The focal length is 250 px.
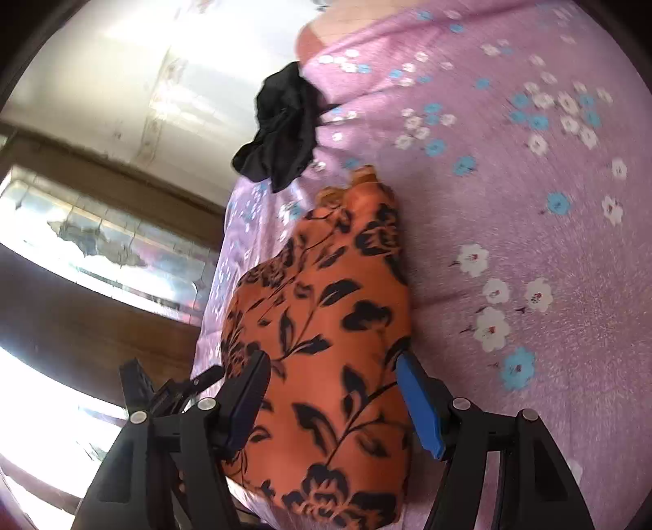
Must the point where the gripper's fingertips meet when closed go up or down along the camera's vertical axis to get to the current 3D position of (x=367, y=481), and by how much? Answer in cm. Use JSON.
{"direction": "down", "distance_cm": 6.5}

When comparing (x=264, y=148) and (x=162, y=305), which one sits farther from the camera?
(x=162, y=305)

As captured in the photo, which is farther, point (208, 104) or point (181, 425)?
point (208, 104)

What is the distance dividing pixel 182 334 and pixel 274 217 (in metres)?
0.743

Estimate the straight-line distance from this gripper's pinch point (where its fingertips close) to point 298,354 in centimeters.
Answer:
4.9

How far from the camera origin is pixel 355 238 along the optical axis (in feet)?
0.612

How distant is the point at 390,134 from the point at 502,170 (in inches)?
6.74

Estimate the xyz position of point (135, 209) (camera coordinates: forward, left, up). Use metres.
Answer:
(0.832, 0.871, 0.347)

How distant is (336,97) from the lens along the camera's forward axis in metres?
0.410

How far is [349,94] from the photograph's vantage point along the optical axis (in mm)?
393

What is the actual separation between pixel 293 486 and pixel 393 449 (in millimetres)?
73

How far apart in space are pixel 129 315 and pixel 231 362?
0.867m

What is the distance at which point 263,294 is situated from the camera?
0.277 metres

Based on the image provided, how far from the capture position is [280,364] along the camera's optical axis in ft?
0.602

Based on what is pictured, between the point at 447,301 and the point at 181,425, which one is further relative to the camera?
the point at 447,301

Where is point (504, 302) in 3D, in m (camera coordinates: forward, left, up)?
(0.125, -0.105, -0.009)

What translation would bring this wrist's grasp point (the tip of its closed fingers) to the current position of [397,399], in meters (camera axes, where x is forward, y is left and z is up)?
(-0.005, -0.036, -0.025)

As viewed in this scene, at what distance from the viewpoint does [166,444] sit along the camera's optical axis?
0.059m

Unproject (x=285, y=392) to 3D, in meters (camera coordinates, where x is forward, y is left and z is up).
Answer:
(0.166, 0.032, -0.075)

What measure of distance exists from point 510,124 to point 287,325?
0.265 m

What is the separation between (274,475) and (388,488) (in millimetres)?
86

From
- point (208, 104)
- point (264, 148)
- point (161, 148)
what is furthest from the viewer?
point (161, 148)

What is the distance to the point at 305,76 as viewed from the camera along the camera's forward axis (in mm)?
408

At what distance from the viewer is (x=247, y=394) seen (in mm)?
85

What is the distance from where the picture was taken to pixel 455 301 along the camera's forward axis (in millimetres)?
151

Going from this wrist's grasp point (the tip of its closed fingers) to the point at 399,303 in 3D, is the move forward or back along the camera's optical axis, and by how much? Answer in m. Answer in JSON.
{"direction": "forward", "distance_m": 0.026}

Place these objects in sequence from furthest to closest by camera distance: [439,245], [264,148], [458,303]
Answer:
[264,148] → [439,245] → [458,303]
